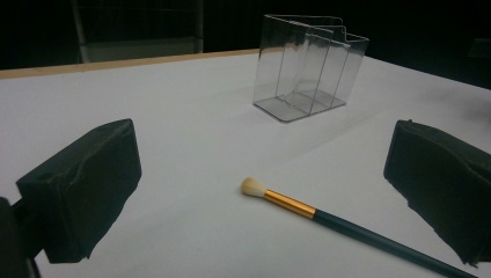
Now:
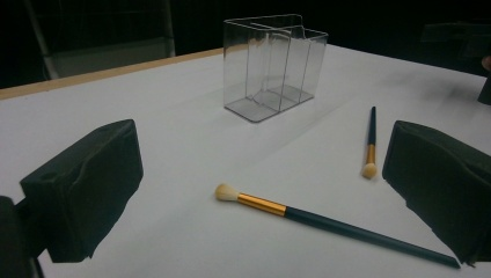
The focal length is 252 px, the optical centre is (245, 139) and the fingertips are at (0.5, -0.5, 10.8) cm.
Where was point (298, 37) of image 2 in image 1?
[338, 39]
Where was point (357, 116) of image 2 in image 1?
[389, 127]
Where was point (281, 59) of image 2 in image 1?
[318, 62]
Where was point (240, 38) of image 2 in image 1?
[277, 38]
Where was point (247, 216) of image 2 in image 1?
[272, 214]
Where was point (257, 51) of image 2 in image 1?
[293, 52]
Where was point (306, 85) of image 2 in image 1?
[339, 91]
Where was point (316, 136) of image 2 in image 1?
[347, 142]
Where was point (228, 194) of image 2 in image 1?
[255, 188]
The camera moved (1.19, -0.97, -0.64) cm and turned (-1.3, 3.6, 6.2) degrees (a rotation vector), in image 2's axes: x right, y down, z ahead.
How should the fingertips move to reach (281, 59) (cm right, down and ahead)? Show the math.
Match in image 1: (318, 62)
Lens distortion: small
Without the rotation = (318, 62) rotated by (1.3, -3.6, -6.2) degrees = (293, 50)
Disparity in x = 293 - 281 = 12 px
Pixels from centre = 293 - 245 = 48 px
Depth = (focal length × move right - pixels from centre × move ahead) / disparity = (252 × 1.19 - 48 × (-0.64)) / 12 = (299.88 - (-30.72)) / 12 = 330.6 / 12 = 27.6 cm
Right of the camera = (x - centre x) × depth / focal length = (281 - 245) × 27.6 / 252 = 3.9 cm
Down from the camera = (y - centre y) × depth / focal length = (59 - 139) × 27.6 / 252 = -8.8 cm
From the fingertips = (right, down, depth) - fingertips = (3.9, -8.8, 27.6) - (0.5, -0.5, 10.8) = (3.4, -8.3, 16.8) cm
Is that point where the fingertips would close? no
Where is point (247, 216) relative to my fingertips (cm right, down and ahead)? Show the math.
Match in image 1: (272, 214)
Lens distortion: small, but the point shifts too little to triangulate reliably
Depth by eye ≈ 18.0 cm
Right of the camera = (x - centre x) × depth / focal length = (247 - 245) × 18.0 / 252 = 0.1 cm
Down from the camera = (y - centre y) × depth / focal length = (216 - 139) × 18.0 / 252 = 5.5 cm
From the fingertips = (right, down, depth) - fingertips = (0.1, 5.5, 18.0) - (0.5, -0.5, 10.8) = (-0.4, 6.0, 7.2) cm
Is that point where the fingertips would close? no
